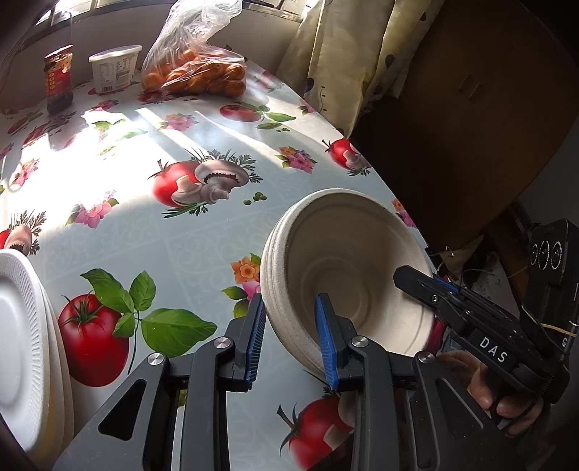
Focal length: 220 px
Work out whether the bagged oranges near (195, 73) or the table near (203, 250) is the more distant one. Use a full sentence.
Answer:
Of the bagged oranges near (195, 73) and the table near (203, 250), the more remote from the camera is the bagged oranges.
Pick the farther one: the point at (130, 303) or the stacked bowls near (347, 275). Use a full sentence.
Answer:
Checking the point at (130, 303) against the stacked bowls near (347, 275), the farther from the camera turns out to be the stacked bowls near (347, 275).
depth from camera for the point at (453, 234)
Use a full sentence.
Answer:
The z-distance from the camera to the point at (453, 234) is 741 mm.
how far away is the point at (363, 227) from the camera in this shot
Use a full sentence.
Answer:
From the lens, the point at (363, 227) is about 170 mm away.
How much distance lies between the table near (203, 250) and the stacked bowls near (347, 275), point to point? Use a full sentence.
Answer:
Going straight from the table near (203, 250) to the stacked bowls near (347, 275) covers 119 mm.
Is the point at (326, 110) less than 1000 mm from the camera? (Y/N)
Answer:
Y
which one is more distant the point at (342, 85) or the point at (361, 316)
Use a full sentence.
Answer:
Checking the point at (342, 85) against the point at (361, 316), the farther from the camera turns out to be the point at (342, 85).
